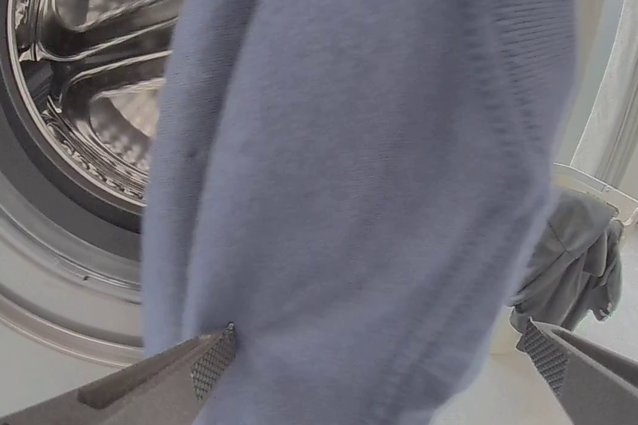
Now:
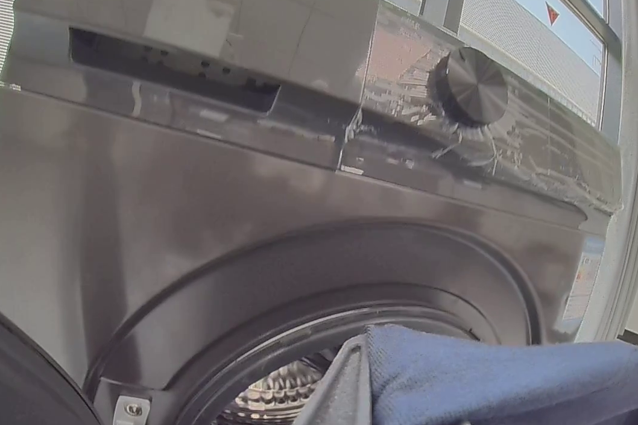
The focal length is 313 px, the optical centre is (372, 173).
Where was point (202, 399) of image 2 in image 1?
moved
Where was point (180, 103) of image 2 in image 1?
out of view
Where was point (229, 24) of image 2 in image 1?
out of view
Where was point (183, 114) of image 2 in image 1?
out of view
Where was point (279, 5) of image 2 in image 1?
out of view
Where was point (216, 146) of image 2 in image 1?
out of view
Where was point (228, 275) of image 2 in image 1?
out of view
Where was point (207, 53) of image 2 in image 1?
out of view
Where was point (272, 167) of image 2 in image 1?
out of view
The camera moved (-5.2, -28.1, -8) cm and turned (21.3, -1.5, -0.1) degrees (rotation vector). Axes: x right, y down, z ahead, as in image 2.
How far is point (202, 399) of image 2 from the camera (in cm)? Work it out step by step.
In image 1: it moved, so can't triangulate
Depth by eye ≈ 16.5 cm
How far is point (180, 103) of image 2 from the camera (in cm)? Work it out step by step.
In image 1: out of view, so can't triangulate
Depth by eye ≈ 14.6 cm
